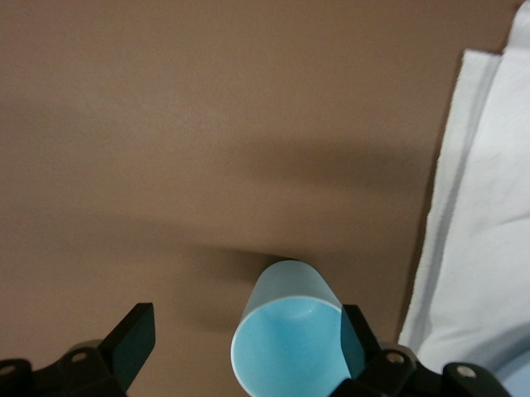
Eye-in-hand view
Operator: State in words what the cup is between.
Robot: The cup is between the two black gripper fingers.
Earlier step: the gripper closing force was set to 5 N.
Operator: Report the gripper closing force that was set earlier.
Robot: 5 N
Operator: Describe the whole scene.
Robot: A plain brown surface fills most of the view, with soft shadows across it. A light-blue cup is at the bottom between the black fingers of a gripper, and folded white fabric lies along the right side.
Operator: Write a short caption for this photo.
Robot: A pale-blue cup sits at a robot gripper above a brown surface, with white cloth nearby.
Operator: How do I reposition the tool tip sideways and up or down so it's aimed at the cup near <286, 348> (inches)? A rough figure will do.
Robot: 1 inch right, 2 inches down
Operator: Would the gripper still be short of the cup near <286, 348> after advancing 5 inches in the direction it points?
Robot: no
